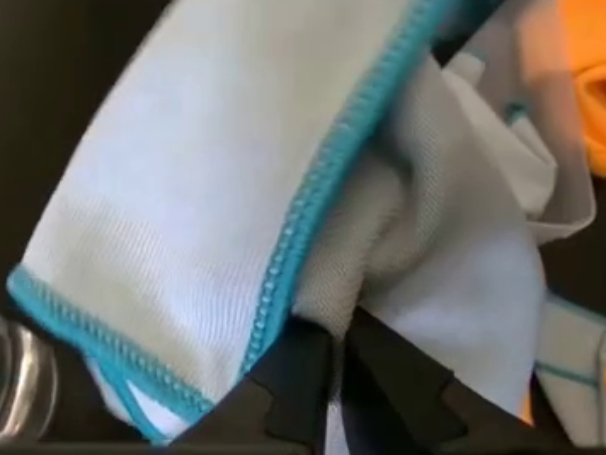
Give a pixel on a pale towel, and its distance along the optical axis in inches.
388,288, 4.5 inches

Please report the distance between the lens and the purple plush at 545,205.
I can't answer that: there isn't a purple plush in the photo.

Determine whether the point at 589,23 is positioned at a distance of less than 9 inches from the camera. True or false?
False

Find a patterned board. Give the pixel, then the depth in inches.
There isn't a patterned board in this view.

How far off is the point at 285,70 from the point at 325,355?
2.2 inches

